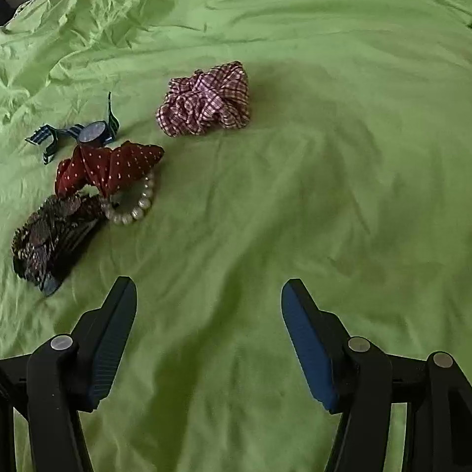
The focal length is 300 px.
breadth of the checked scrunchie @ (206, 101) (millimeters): 77
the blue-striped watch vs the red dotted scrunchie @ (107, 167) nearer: red dotted scrunchie
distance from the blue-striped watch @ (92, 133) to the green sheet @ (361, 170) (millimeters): 282
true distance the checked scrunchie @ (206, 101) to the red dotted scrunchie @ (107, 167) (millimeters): 92
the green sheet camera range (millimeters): 174
